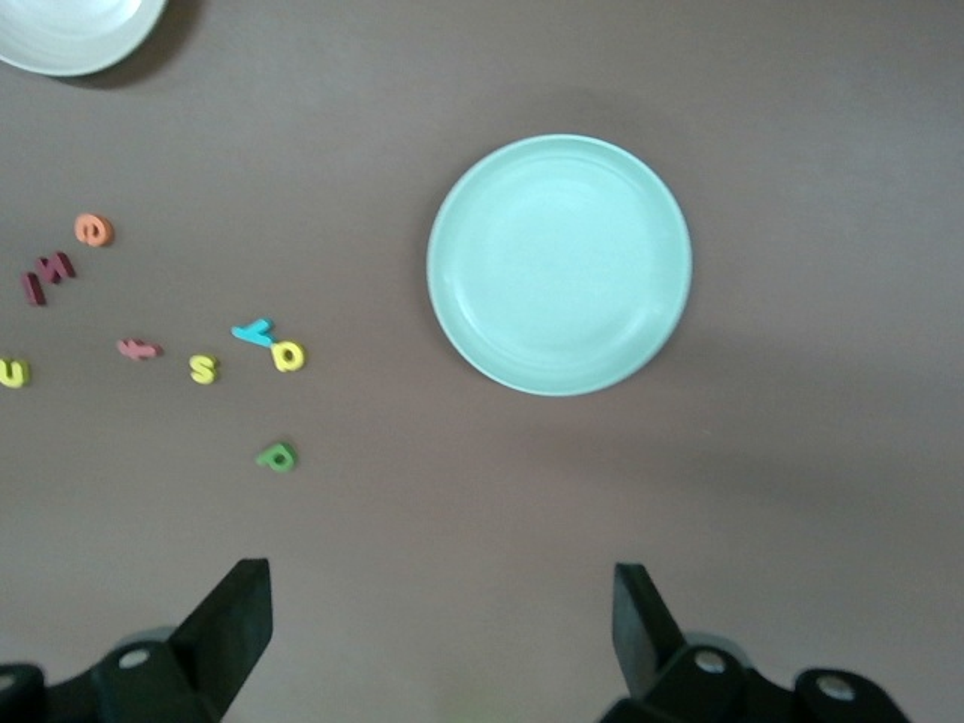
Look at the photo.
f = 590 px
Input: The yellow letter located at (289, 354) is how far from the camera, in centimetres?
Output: 50.8 centimetres
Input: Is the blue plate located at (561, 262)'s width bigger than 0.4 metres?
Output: no
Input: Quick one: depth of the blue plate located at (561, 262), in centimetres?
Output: 46.4 centimetres
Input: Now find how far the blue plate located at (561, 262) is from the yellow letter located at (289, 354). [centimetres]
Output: 24.6 centimetres
